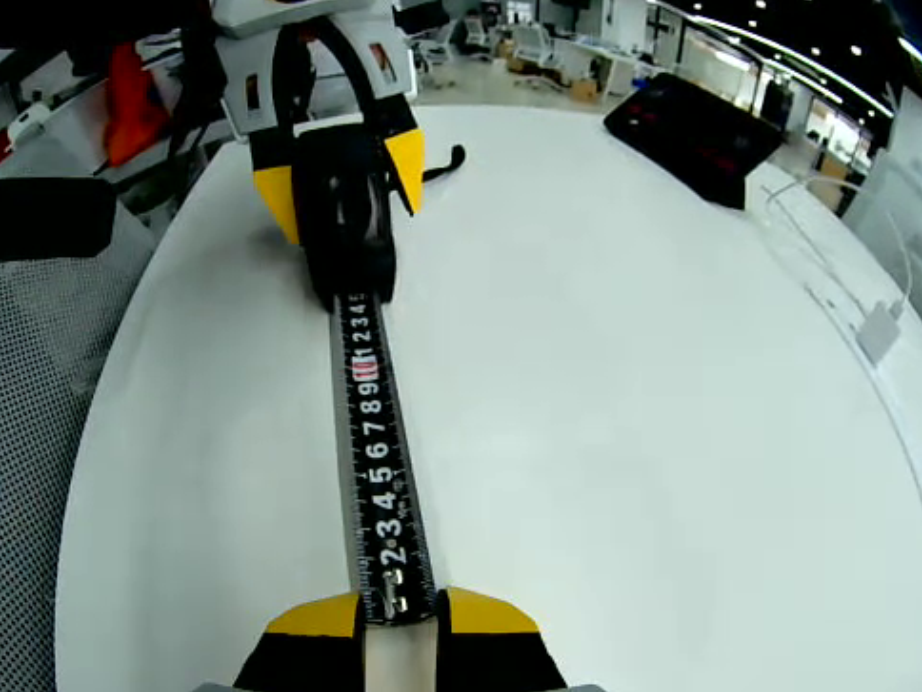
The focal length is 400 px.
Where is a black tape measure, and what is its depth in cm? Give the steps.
Location: (380, 481)
Opposite edges: (344, 465), (406, 453)
Apparent span = sqrt((406 - 344)^2 + (465 - 453)^2) = 63 px
Physical span: about 2.4 cm
Distance = focal length * physical span / apparent span = 400 * 2.4 / 63 = 15.2 cm
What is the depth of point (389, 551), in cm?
12.5
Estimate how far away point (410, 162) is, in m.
0.197
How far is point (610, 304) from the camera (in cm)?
20.0
